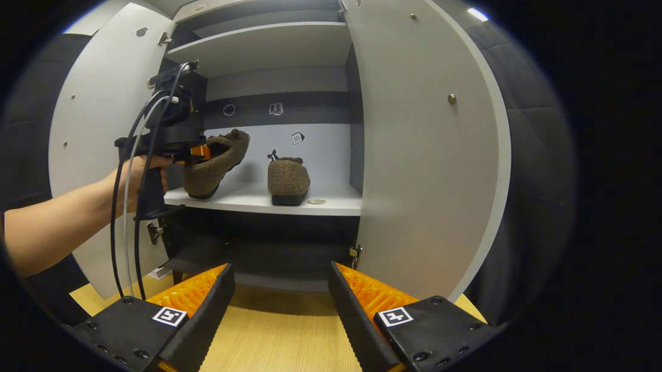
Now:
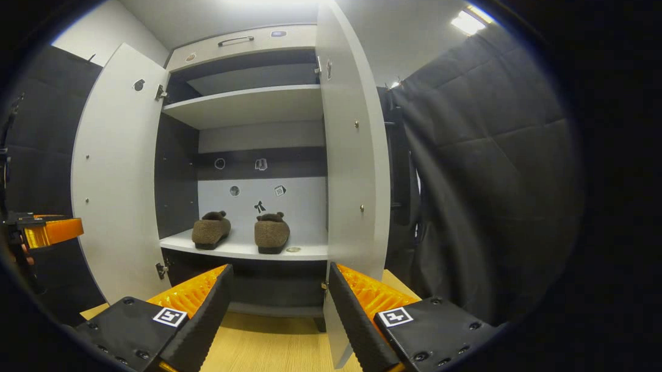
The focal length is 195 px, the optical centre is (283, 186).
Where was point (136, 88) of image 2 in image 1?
[138, 34]
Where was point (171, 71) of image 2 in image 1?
[178, 21]
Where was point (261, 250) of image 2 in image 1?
[276, 200]
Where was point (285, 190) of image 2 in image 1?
[303, 137]
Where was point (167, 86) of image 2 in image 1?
[172, 33]
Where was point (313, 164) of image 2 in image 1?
[336, 110]
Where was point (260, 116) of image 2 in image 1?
[276, 59]
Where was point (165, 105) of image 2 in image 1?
[168, 49]
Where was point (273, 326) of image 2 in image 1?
[285, 300]
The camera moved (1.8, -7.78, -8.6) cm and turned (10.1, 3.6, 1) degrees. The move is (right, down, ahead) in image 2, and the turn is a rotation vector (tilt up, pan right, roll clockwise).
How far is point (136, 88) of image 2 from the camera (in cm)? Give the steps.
In image 1: (138, 34)
Lens distortion: too large to triangulate
Depth by eye ≈ 33.7 cm
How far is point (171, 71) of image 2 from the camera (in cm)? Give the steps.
In image 1: (178, 21)
Lens distortion: too large to triangulate
Depth by eye ≈ 45.5 cm
